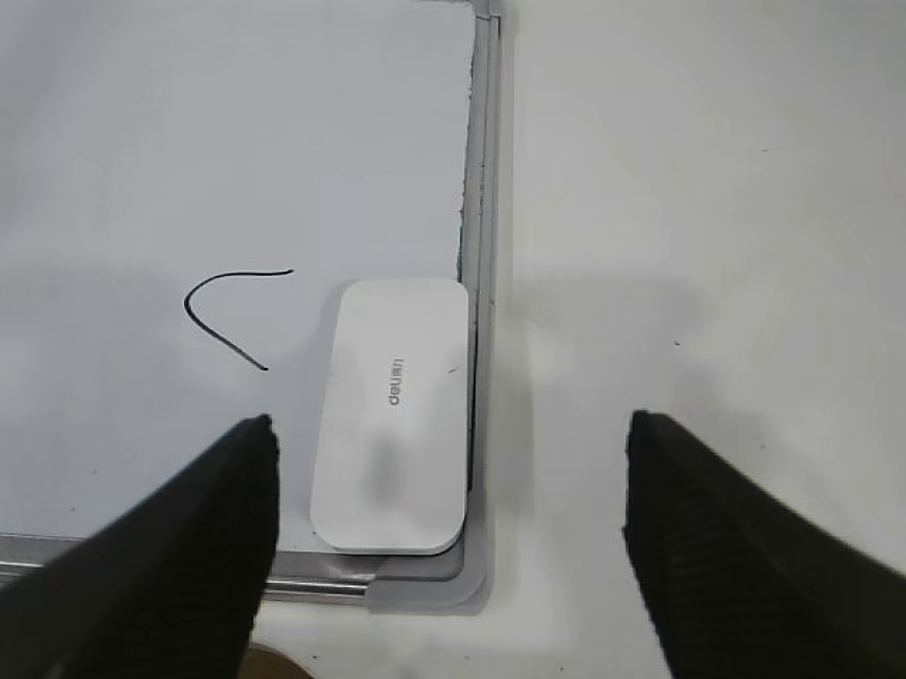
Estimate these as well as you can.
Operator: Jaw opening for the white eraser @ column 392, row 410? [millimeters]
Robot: ~58 mm
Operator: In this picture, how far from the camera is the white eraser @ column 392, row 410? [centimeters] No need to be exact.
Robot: ~28 cm
